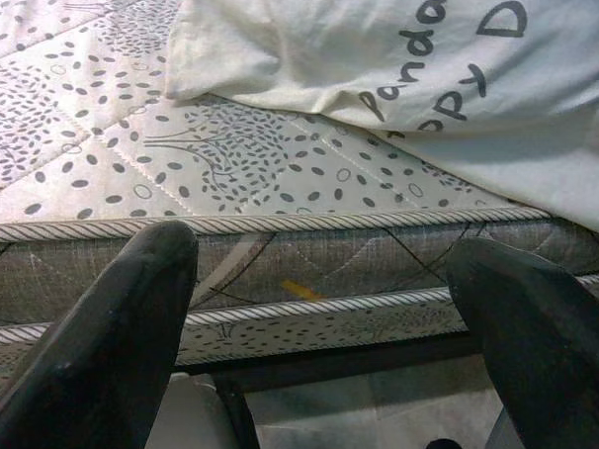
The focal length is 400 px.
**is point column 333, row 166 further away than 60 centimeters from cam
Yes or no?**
No.

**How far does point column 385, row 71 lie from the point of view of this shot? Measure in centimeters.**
25.9 centimeters.

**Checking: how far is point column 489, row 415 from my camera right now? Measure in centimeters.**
63.0 centimeters.

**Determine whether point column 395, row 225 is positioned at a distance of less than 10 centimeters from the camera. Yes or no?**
No.

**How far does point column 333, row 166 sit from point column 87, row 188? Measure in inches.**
6.1 inches.

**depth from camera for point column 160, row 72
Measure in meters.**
0.300 meters.

